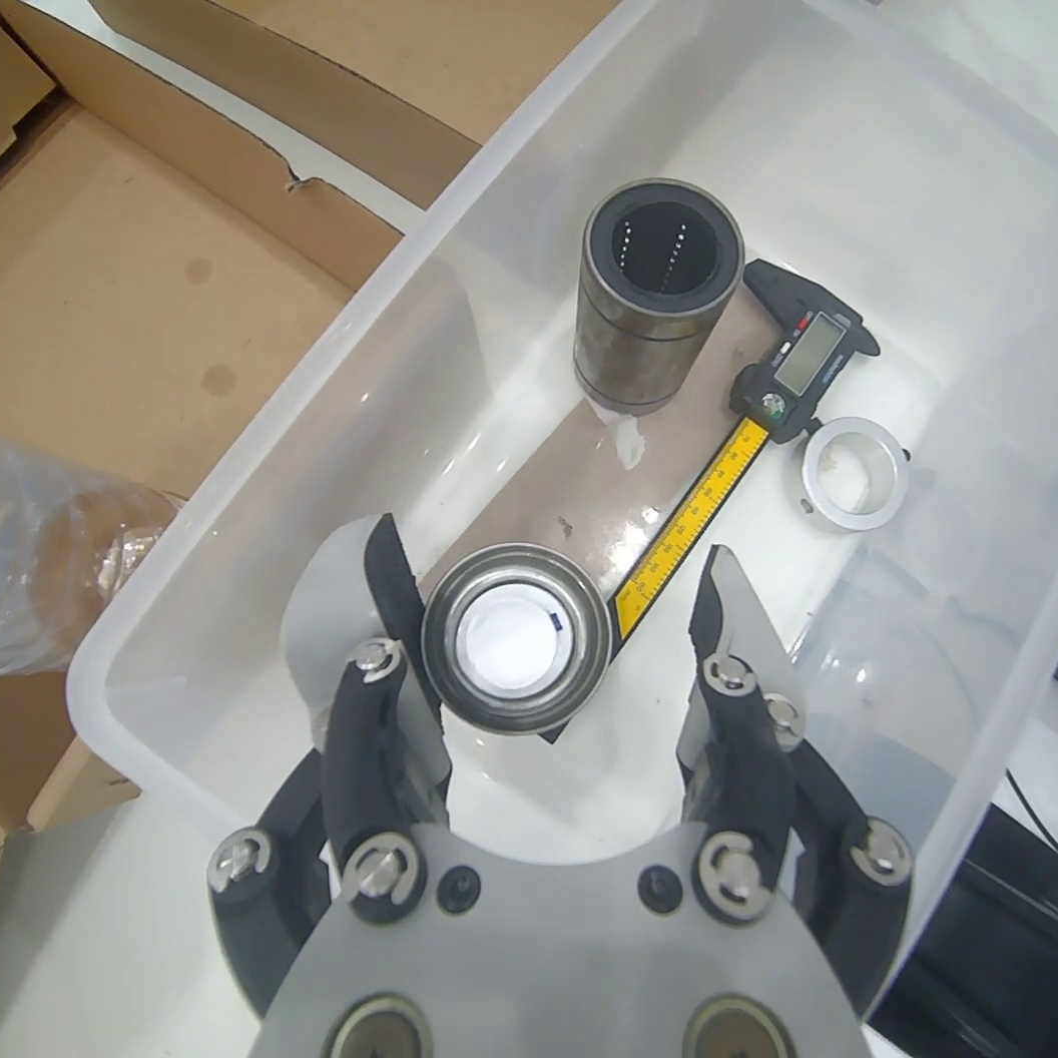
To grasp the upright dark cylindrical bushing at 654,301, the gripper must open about 4.6 cm.
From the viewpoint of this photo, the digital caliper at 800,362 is 20.4 cm away.
